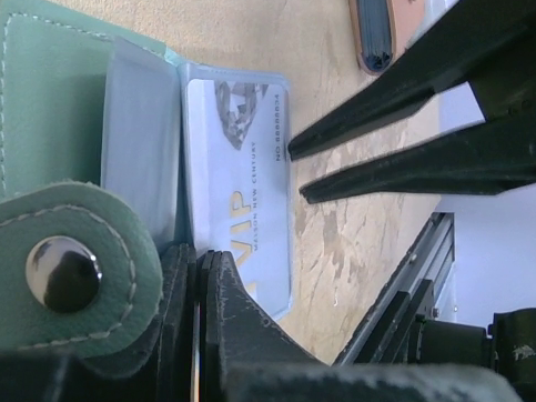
[INFO] lateral move to align with the salmon-pink wallet at pixel (384, 4): Right by 0.11 m.
[INFO] L/R of the silver VIP credit card at pixel (238, 188) w.r.t. gripper: Right.
